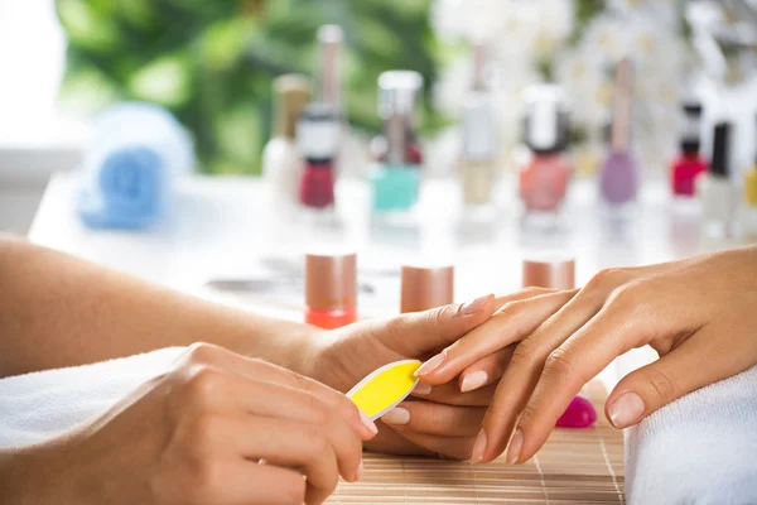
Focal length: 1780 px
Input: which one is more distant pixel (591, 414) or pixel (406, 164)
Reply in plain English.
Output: Pixel (406, 164) is more distant.
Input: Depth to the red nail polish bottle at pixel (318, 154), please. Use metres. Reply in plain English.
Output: 1.005 m.
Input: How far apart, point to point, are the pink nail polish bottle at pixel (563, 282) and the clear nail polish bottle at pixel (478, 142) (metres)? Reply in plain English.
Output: Estimated: 0.273 m.
